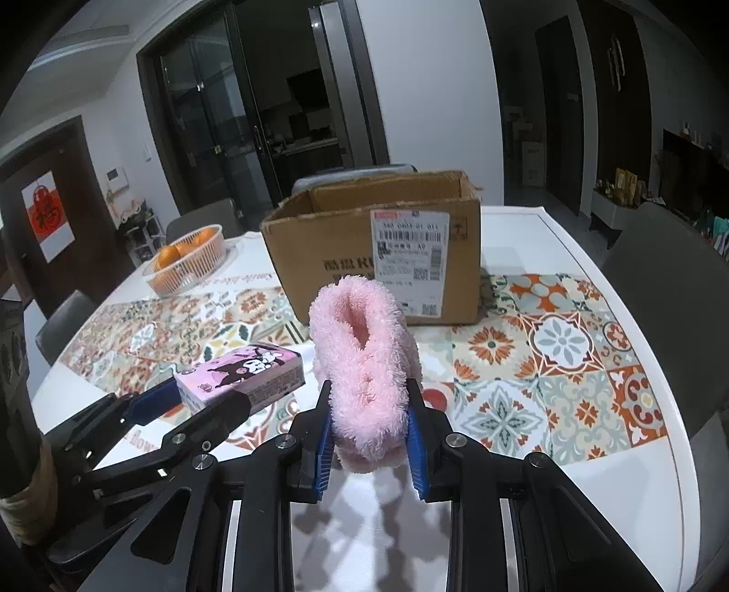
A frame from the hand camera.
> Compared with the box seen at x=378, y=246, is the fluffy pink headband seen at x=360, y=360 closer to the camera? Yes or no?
Yes
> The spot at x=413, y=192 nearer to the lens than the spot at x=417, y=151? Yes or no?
Yes
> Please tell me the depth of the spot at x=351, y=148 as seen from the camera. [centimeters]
144.3 cm
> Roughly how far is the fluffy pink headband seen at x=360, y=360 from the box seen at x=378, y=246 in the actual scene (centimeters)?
18.5 cm
